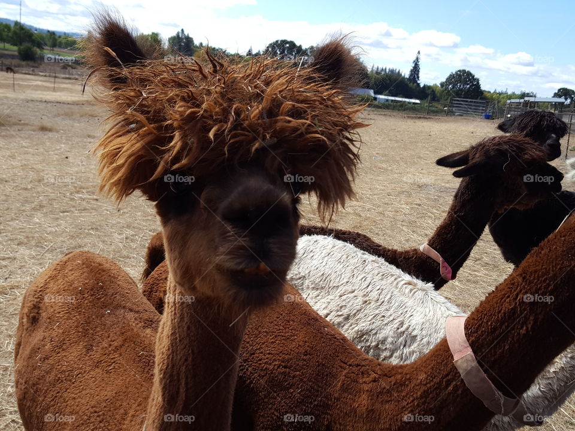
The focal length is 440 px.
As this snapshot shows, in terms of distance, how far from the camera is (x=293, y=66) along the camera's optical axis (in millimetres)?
2277

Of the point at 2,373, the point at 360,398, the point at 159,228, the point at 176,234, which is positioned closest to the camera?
the point at 176,234

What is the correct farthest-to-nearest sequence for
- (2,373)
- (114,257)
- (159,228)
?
1. (159,228)
2. (114,257)
3. (2,373)

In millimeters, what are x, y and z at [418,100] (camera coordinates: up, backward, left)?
(12560, -47906, -14331)

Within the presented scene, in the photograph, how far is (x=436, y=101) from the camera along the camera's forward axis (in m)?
50.3

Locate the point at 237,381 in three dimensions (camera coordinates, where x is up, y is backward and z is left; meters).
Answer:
(-0.93, -2.45, 0.28)

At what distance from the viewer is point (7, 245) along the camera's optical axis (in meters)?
5.70

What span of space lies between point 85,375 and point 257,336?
0.94m

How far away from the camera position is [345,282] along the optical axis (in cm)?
342

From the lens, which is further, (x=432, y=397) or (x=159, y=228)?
(x=159, y=228)

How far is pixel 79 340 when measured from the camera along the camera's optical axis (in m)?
2.52

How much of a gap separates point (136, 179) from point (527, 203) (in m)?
3.58

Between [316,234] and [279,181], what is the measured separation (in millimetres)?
2779

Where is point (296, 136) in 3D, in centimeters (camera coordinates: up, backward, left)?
(29, -161, -3)

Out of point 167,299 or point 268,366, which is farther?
point 268,366

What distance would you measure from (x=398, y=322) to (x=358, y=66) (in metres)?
1.74

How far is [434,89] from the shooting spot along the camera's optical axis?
62469 mm

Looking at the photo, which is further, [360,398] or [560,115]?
[560,115]

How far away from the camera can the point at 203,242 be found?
1.54 meters

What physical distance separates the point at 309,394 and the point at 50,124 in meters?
16.2

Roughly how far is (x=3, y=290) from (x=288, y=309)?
12.2 feet

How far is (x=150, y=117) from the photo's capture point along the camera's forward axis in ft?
5.42

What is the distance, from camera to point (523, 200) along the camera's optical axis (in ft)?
12.9
